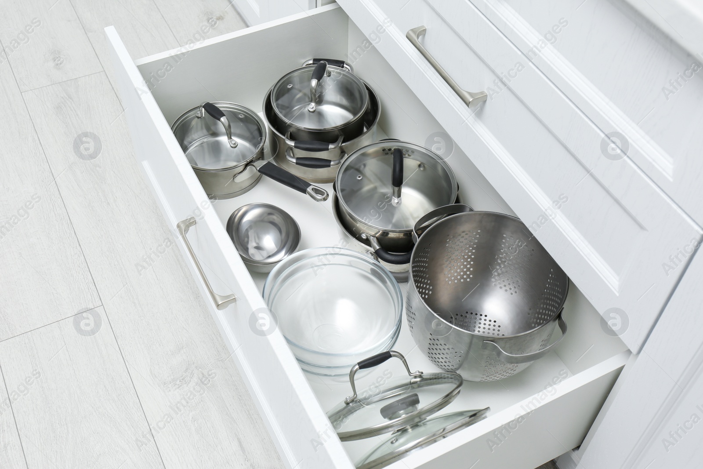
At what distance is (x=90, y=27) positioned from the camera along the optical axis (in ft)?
6.43

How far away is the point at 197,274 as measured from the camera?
1.12m

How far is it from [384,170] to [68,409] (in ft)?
2.55

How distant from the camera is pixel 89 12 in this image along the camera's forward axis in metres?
2.01

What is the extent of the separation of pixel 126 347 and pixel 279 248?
42 centimetres

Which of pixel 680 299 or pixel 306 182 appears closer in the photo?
pixel 680 299

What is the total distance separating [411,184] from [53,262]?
0.85 m

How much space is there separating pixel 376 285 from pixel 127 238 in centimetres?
69

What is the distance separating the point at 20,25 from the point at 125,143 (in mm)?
686

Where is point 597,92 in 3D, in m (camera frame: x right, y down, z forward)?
(0.26, -0.15, 0.63)

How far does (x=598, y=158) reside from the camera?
66 cm

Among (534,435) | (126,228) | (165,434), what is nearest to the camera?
(534,435)

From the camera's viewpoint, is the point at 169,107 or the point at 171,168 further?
the point at 169,107

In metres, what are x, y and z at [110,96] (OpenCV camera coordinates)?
(-0.70, -0.40, 1.76)

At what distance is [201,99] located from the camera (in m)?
1.27

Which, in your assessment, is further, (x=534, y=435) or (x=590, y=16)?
(x=534, y=435)

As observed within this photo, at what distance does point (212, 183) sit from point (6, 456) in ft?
2.09

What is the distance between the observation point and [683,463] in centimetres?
75

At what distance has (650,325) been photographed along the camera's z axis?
0.68 m

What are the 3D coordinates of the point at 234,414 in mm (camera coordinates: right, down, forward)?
(-230, 356, 1204)

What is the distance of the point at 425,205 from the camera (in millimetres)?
1189

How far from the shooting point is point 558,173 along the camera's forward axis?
74cm

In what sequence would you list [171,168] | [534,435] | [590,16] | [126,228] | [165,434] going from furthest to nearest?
[126,228]
[165,434]
[171,168]
[534,435]
[590,16]
